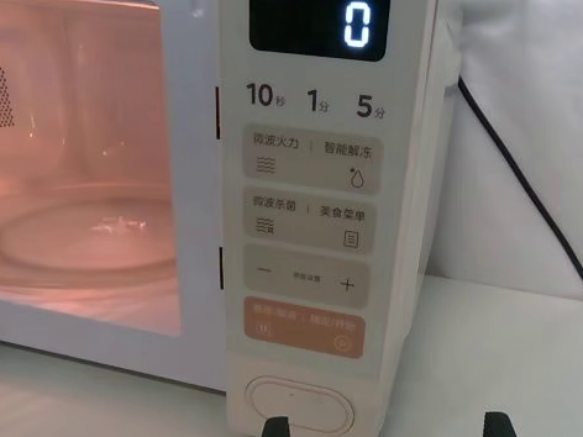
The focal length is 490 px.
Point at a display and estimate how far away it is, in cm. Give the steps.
Pixel: (319, 20)
Edge pixels: (250, 14), (388, 25)
Apparent size = √((388 - 250)² + (25 - 14)²) = 138 px
Physical size ≈ 5.1 cm
Depth = focal length × physical size / apparent size = 490 × 5.1 / 138 = 18.1 cm
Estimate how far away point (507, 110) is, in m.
0.434
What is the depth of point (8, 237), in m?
0.383
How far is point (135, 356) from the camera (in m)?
0.293
